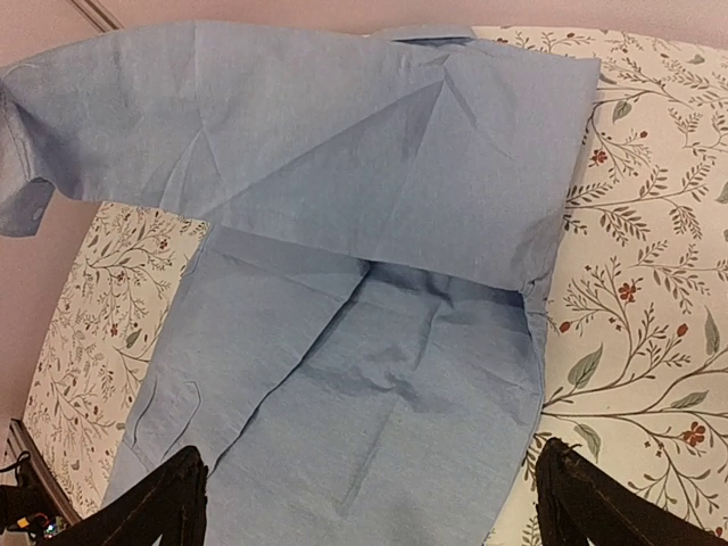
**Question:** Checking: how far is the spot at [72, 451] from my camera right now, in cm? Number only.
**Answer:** 36.7

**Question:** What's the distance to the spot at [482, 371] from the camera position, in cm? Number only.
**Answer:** 23.7

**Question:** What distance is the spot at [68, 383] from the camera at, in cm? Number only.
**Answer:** 41.6

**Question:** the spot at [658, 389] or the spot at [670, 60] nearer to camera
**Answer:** spot at [658, 389]

